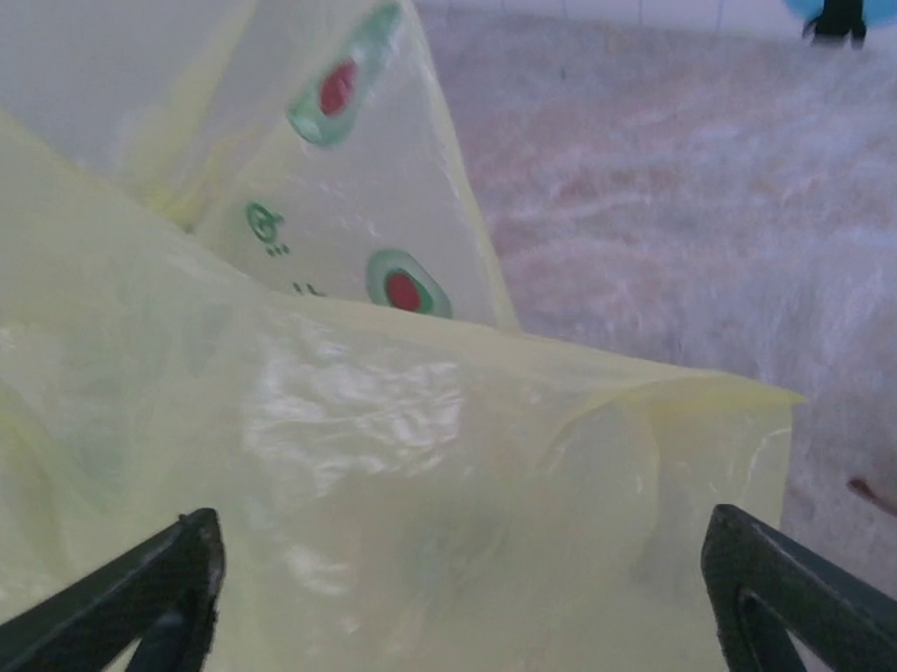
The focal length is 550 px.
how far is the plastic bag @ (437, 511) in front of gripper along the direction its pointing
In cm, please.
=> 8.8 centimeters
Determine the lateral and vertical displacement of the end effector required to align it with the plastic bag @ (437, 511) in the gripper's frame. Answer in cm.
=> left 0.9 centimeters, down 7.8 centimeters
